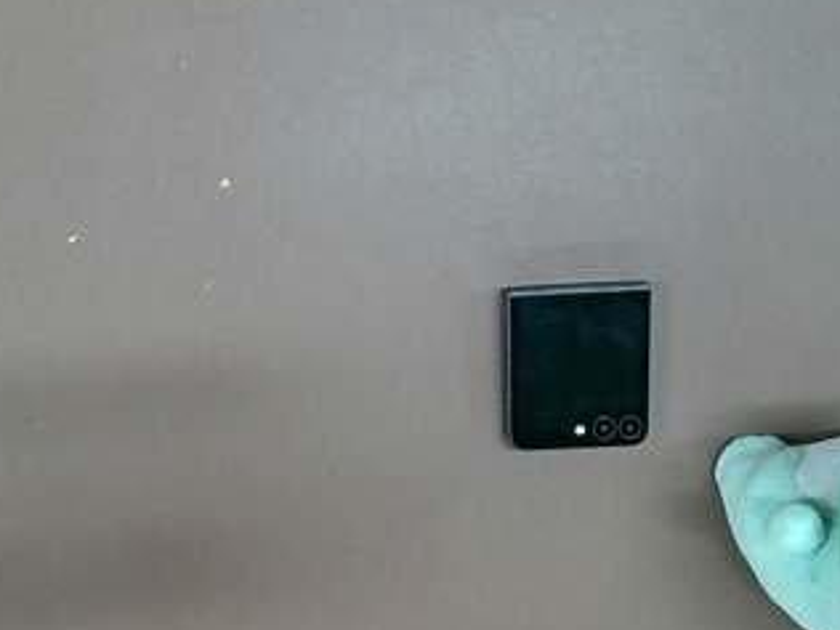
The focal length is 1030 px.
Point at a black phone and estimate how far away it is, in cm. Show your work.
Location: (575, 333)
Opposite edges: (576, 283), (576, 445)
Size in pixels = 445 - 283 = 162 px
Physical size ≈ 8.3 cm
Depth = focal length * physical size / size in pixels = 1030 * 8.3 / 162 = 52.8 cm
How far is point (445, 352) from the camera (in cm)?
53.2
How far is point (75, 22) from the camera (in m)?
0.501
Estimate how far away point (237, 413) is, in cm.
54.0
